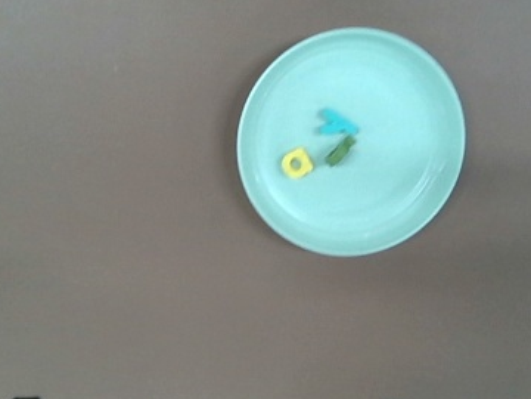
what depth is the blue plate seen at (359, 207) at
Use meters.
Approximately 0.533 meters.
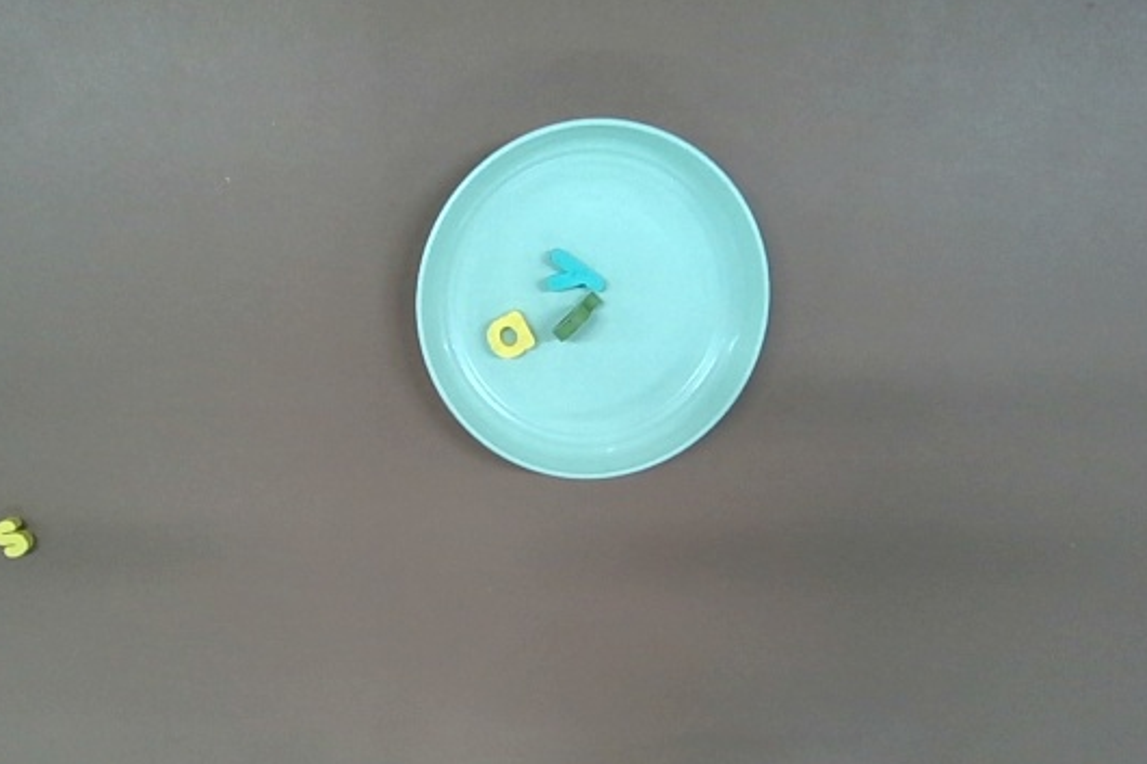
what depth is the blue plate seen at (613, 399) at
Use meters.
Approximately 0.510 meters.
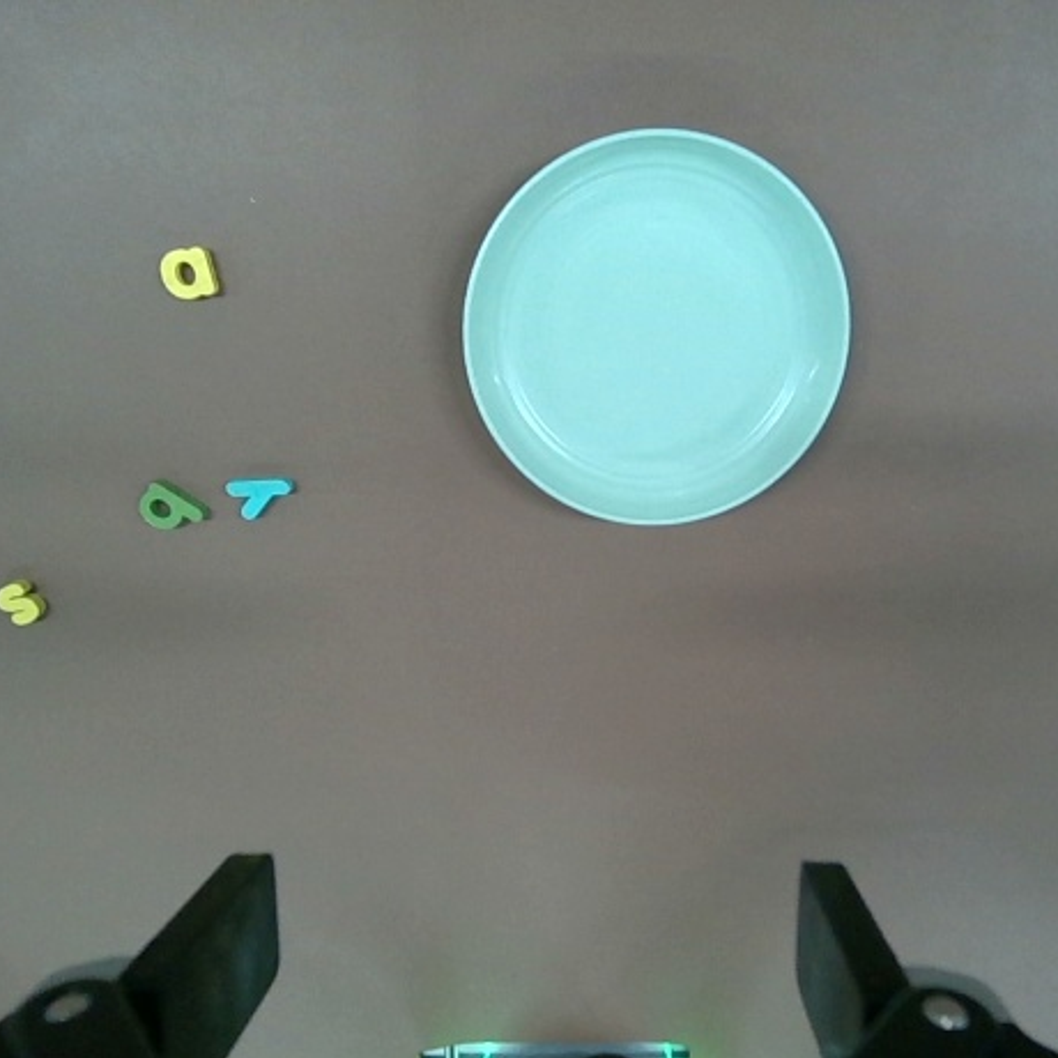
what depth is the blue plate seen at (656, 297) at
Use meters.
Approximately 0.470 meters.
